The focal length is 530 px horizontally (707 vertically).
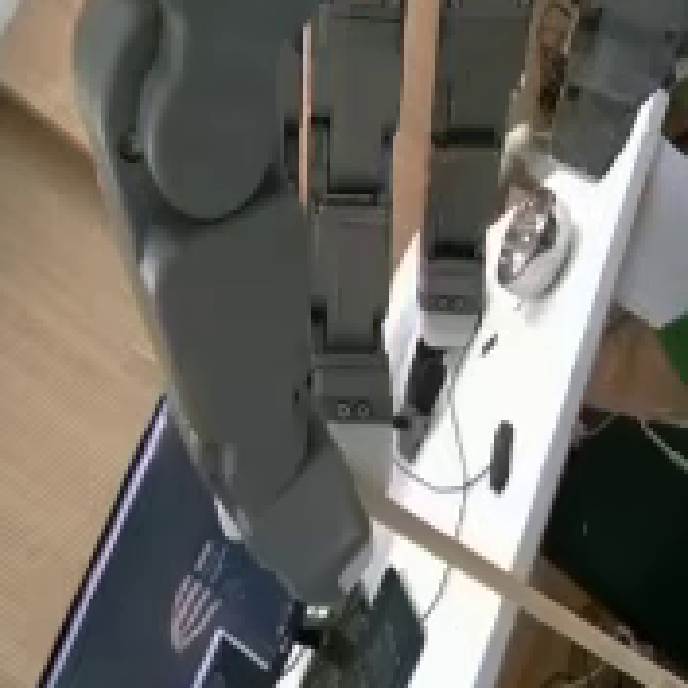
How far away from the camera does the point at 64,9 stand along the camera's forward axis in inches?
92.83

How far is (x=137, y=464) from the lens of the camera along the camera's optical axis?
0.851 m

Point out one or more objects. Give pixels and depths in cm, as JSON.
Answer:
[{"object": "dark monitor", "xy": [157, 584], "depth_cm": 83.5}, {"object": "white desk", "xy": [557, 351], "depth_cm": 58.7}, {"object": "keyboard", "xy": [359, 670], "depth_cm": 71.4}]

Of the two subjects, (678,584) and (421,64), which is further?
(421,64)

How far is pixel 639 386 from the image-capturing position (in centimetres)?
159.0

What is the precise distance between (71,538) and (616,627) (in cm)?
220.6

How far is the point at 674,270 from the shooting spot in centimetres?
62.0

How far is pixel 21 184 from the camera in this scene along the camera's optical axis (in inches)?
97.08

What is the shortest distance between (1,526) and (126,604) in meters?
1.971

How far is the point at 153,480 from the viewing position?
84.6cm

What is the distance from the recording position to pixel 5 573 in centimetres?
236.6

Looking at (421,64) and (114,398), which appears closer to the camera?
(114,398)

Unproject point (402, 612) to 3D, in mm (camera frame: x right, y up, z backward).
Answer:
(71, -247, -659)

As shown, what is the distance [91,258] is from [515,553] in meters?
2.471

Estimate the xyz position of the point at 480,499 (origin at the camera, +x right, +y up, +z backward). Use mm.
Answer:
(157, -135, -619)

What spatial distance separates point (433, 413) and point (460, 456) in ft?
0.536

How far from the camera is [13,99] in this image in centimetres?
236.6
